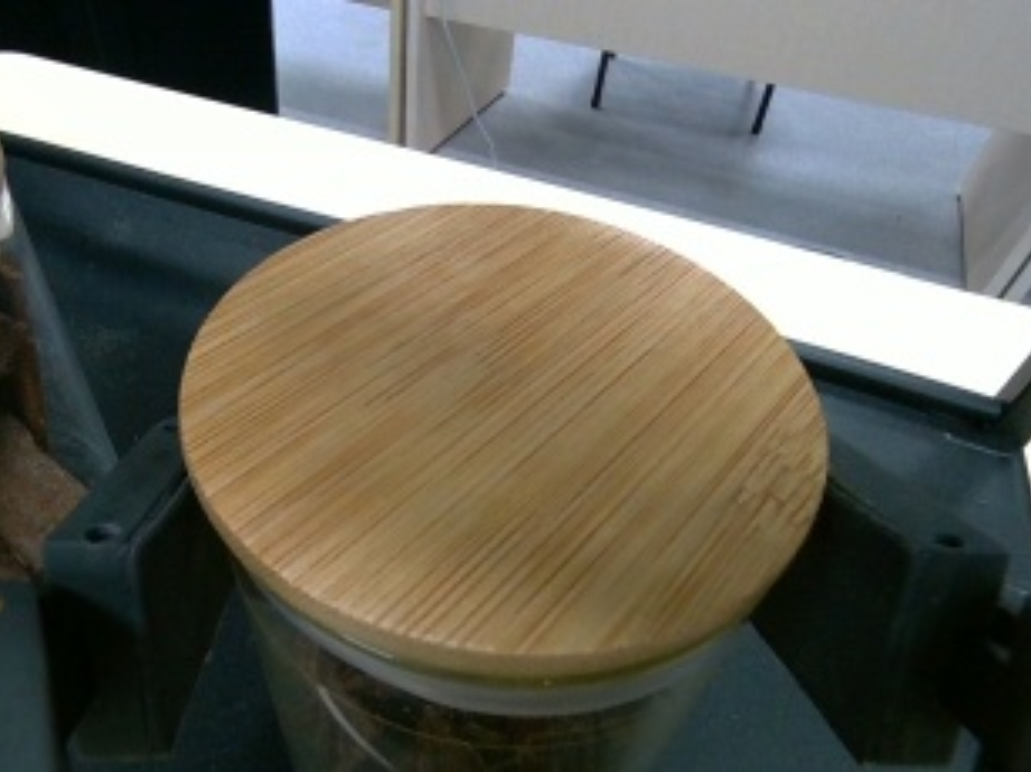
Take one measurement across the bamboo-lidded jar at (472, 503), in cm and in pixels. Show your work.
Real size ~ 5.0 cm
Edges: (203, 503), (817, 503)
Apparent size = 817 - 203 = 614 px
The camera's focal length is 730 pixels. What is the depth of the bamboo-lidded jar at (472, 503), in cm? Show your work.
Depth = focal length * real size / apparent size = 730 * 5.0 / 614 = 5.9 cm
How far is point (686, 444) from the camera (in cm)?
6.3
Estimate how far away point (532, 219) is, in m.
0.09
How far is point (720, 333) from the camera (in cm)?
7.4
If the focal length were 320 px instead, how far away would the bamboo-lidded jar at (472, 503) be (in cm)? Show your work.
Depth = focal length * real size / apparent size = 320 * 5.0 / 614 = 2.6 cm
